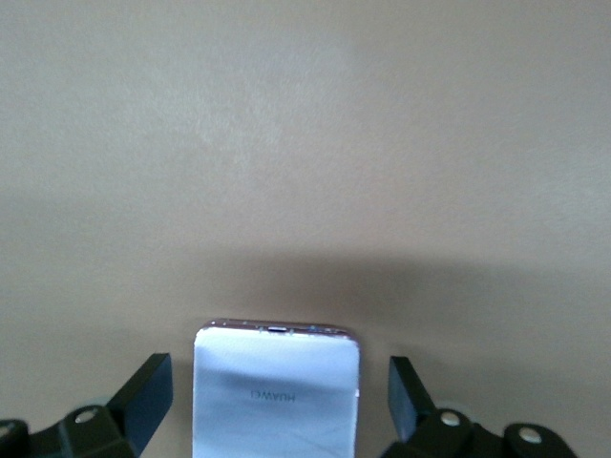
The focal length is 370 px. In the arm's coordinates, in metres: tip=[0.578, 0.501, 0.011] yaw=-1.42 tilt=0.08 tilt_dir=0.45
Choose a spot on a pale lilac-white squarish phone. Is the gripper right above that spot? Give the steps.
Pale lilac-white squarish phone: pixel (277, 391)
Spot straight below the gripper: (283, 364)
Gap right in the image ≈ -0.003 m
Gap up in the image ≈ -0.014 m
Image right, in the arm's axes = (cos(yaw), sin(yaw)) = (cos(-1.42), sin(-1.42)) = (0.150, -0.989)
Image up, in the arm's axes = (-sin(yaw), cos(yaw)) = (0.989, 0.150)
Move = gap right × image right + gap up × image up = -0.003 × (0.150, -0.989) + (-0.014) × (0.989, 0.150) = (-0.014, 0.001) m
Goal = tip + move = (0.578, 0.501) + (-0.014, 0.001) = (0.564, 0.502) m
Distance to move = √((-0.014)² + 0.001²) = 0.014 m
Lined up (within 0.02 m)? 0.014 < 0.02, so yes
